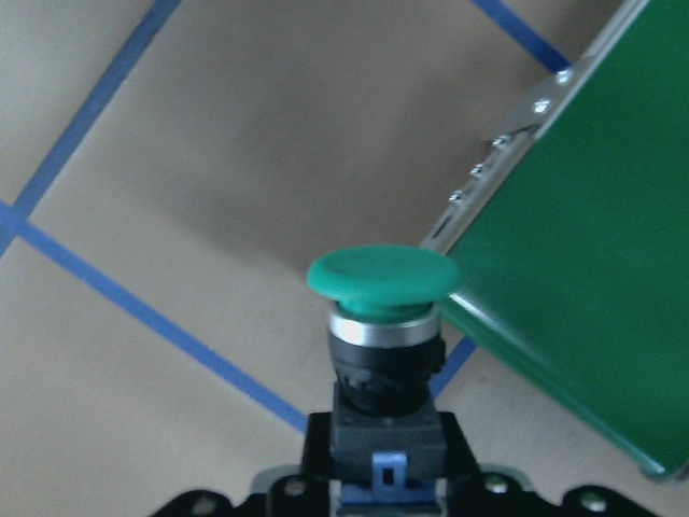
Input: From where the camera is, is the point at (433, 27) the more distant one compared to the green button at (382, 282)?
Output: yes
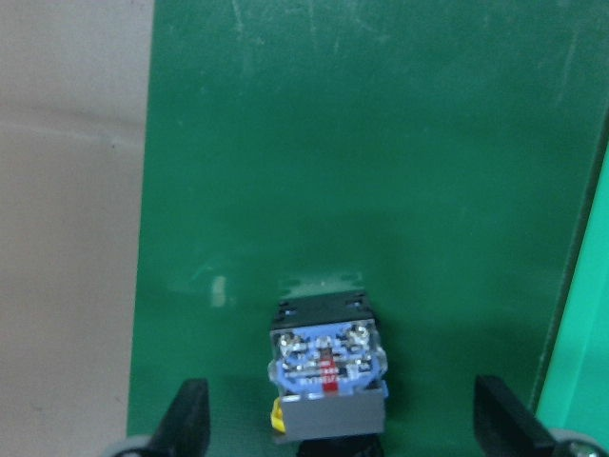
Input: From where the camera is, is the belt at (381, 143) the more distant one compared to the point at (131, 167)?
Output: no
